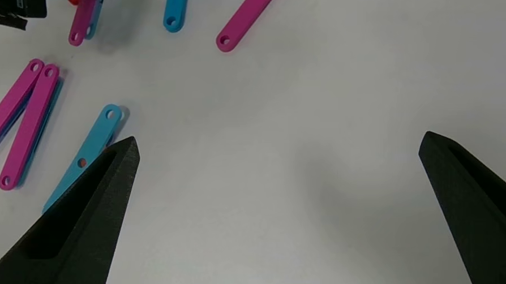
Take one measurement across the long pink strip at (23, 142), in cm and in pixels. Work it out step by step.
Real span ≈ 12.8 cm
Endpoints: (5, 189), (54, 64)
Apparent span = √((54 − 5)² + (189 − 64)²) = 134 px
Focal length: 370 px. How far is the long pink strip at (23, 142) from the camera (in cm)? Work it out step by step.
Depth = focal length × real span / apparent span = 370 × 12.8 / 134 = 35.3 cm
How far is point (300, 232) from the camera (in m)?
0.28
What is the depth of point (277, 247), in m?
0.28
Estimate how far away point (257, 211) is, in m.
0.29
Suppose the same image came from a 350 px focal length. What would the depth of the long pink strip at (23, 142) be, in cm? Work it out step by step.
Depth = focal length × real span / apparent span = 350 × 12.8 / 134 = 33.4 cm
